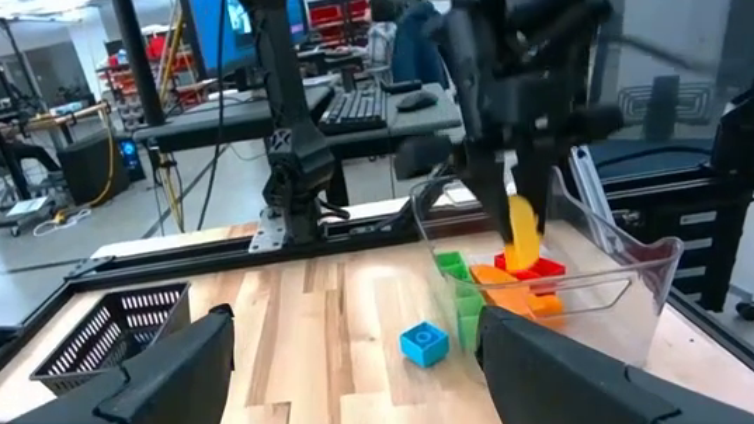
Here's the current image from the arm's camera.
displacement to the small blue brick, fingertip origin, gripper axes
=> Right: 0.087m / down: 0.169m / forward: 0.269m.
